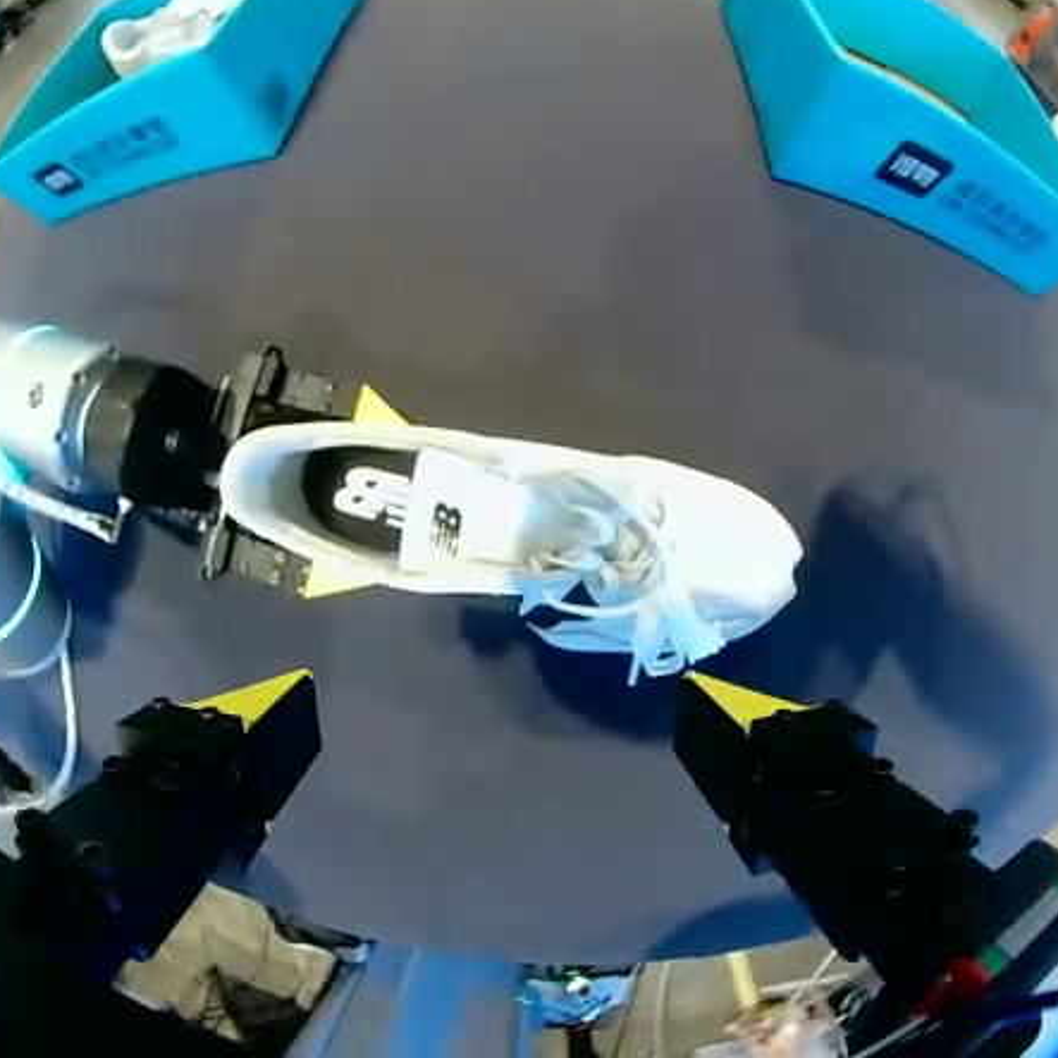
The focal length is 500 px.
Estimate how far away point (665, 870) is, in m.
0.274
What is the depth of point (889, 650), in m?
0.271
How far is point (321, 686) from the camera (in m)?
0.300
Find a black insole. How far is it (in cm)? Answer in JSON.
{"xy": [357, 486], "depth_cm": 26.2}
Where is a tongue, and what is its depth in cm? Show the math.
Location: (469, 514)
Edges: (407, 508), (538, 524)
Apparent span = √((538 - 407)² + (524 - 508)²) = 132 px
True span ≈ 5.2 cm
Distance from the camera = focal length · true span / apparent span = 500 · 5.2 / 132 = 19.7 cm
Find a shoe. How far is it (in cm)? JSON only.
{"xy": [674, 555], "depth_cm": 21.5}
